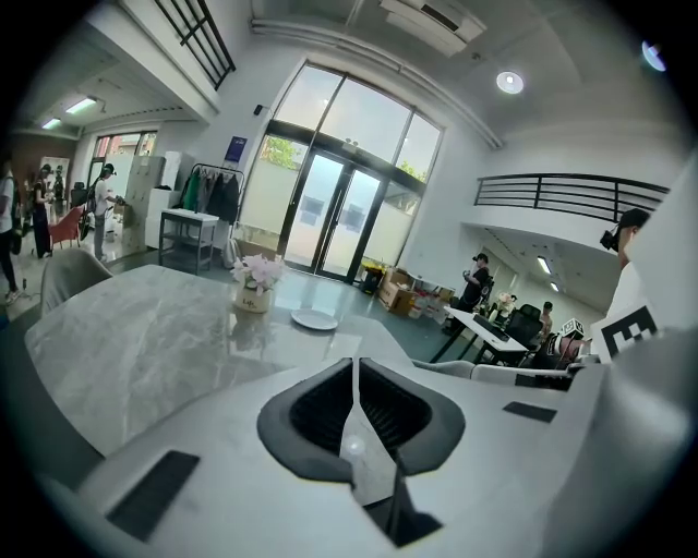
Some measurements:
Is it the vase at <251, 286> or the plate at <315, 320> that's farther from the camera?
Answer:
the plate
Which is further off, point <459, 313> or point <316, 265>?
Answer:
point <316, 265>
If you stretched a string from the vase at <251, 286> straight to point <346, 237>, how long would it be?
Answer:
approx. 10ft
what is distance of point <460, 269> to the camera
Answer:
approx. 13ft
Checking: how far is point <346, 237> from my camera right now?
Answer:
approx. 11ft
